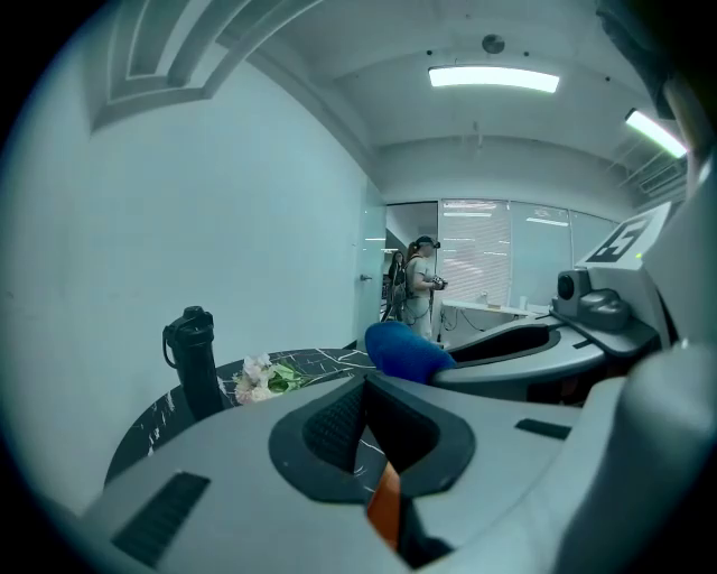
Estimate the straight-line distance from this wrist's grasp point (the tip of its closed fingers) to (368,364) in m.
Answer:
0.47

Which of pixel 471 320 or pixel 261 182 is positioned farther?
pixel 471 320

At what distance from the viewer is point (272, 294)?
1.13 metres

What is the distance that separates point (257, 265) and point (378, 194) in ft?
7.40

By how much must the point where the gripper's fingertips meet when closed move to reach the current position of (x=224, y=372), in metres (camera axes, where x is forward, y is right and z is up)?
(0.272, -0.399, -0.187)

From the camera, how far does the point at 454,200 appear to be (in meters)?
2.33

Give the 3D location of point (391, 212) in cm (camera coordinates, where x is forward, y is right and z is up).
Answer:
(299.8, 58.0, 144.9)

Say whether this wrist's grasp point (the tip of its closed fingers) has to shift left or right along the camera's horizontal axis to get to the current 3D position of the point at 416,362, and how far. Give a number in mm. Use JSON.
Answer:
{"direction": "right", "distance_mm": 28}

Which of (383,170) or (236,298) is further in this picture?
(383,170)

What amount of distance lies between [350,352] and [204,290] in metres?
0.85

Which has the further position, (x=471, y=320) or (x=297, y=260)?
(x=471, y=320)

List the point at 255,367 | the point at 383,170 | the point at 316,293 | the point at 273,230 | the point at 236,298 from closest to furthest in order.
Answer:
the point at 255,367 → the point at 236,298 → the point at 273,230 → the point at 316,293 → the point at 383,170

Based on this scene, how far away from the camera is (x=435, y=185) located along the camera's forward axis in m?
2.35

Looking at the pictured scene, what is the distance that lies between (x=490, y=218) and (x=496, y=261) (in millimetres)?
699

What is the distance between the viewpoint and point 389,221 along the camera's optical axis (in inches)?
122.46

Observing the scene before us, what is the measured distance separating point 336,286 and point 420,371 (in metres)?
1.72

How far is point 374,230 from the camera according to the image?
2477 mm

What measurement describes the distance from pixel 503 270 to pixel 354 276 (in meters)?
2.19

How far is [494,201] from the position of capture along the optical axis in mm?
2066

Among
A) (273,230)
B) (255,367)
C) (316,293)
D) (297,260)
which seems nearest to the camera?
(255,367)

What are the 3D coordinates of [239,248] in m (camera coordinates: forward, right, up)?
(0.889, -0.738, 0.251)

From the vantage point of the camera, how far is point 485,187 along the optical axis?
2011 millimetres

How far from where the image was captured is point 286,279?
4.034ft

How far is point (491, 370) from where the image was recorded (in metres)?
0.07

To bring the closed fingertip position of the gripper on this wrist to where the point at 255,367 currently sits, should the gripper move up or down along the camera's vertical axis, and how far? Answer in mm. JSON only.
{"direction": "down", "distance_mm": 107}

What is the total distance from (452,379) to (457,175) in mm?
3147

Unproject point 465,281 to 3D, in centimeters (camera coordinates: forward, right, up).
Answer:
(233.6, 158.9, 11.4)
